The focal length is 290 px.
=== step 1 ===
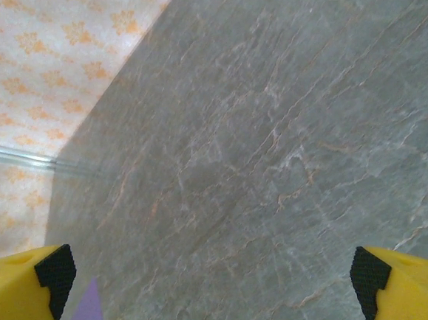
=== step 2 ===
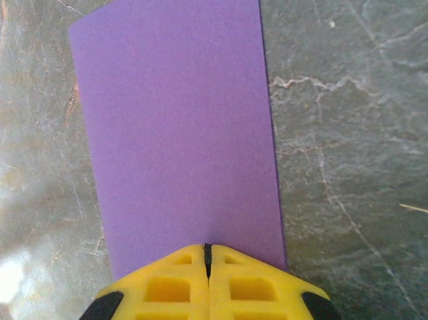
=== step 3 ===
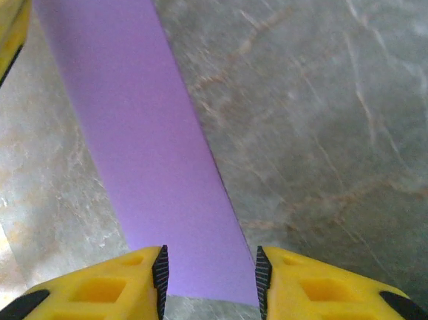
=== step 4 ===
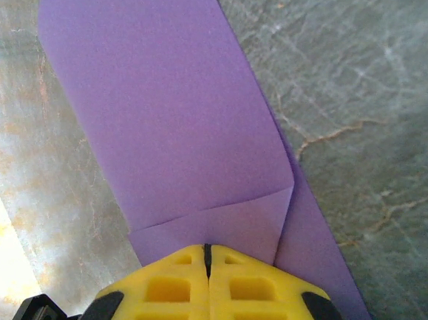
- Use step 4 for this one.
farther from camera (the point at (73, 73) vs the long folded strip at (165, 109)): the point at (73, 73)
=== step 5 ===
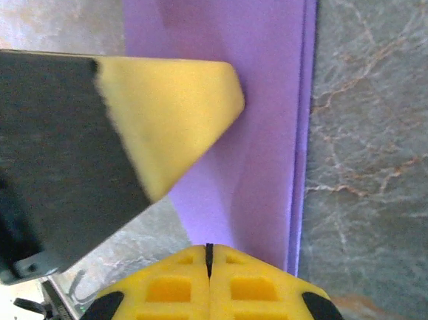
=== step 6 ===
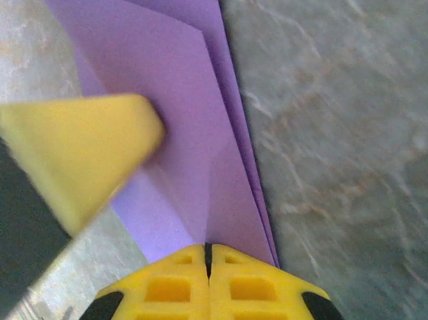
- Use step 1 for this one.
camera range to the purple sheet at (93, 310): 440 mm
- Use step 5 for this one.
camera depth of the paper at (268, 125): 83 mm
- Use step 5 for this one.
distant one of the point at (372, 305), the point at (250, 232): the point at (250, 232)
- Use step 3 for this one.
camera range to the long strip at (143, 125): 133 mm
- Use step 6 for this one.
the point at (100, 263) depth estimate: 173 mm
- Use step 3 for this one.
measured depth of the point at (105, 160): 171 mm
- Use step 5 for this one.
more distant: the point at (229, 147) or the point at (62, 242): the point at (229, 147)
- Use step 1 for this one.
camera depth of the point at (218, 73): 325 mm
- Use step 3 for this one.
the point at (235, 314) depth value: 131 mm
